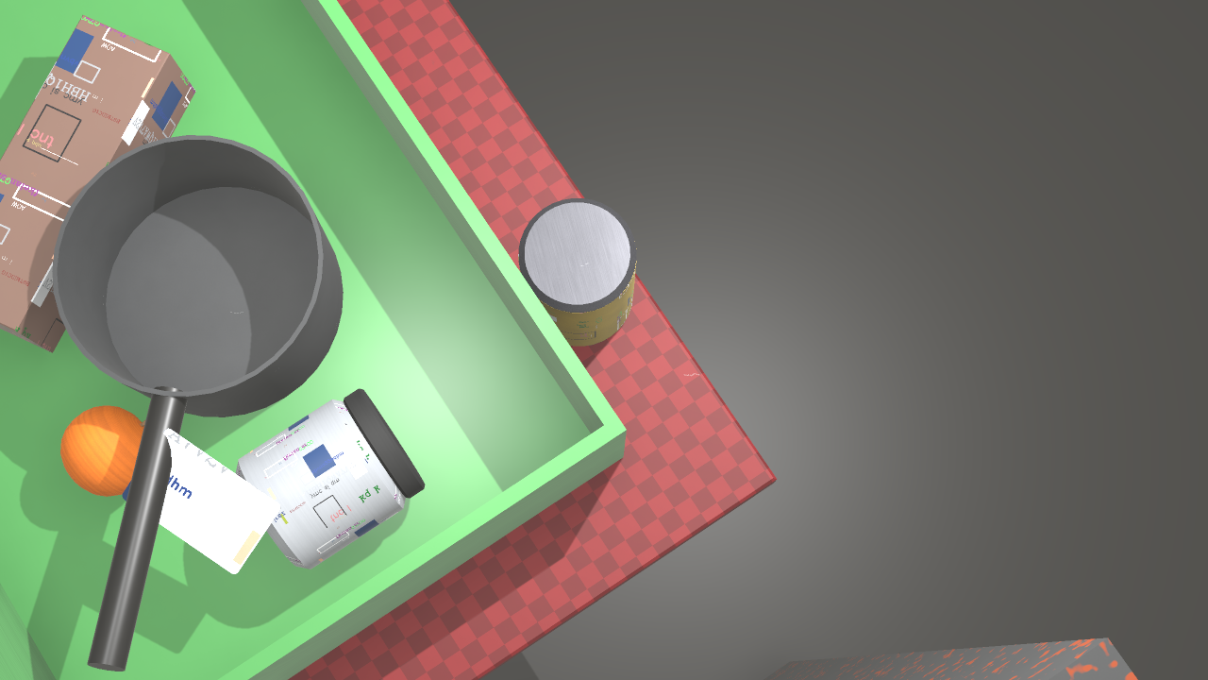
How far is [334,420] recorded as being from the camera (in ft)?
3.203

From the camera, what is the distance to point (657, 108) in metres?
1.828

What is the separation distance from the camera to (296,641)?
909 mm

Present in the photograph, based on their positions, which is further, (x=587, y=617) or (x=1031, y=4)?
(x=1031, y=4)

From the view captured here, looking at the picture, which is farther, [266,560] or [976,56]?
[976,56]

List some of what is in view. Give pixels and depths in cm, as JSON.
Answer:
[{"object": "can", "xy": [580, 267], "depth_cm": 96.8}, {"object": "pot", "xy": [190, 313], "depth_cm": 106.6}]

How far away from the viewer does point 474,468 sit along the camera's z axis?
104.9 cm

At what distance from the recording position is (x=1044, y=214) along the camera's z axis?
1.802 m

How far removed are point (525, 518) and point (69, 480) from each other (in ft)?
1.011

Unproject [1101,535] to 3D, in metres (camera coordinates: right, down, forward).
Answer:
(0.551, 0.216, 1.725)

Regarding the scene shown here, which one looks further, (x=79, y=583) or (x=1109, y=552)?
(x=1109, y=552)

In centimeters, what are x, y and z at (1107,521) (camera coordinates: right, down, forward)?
(55.8, 20.1, 172.8)

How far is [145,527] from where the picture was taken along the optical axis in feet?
3.057

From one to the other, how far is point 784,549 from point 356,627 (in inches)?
31.83

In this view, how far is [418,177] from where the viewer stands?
1.092 metres

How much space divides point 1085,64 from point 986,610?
2.142 feet

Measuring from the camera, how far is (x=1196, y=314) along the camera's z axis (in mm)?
1778

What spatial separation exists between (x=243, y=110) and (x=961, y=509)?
0.970 metres
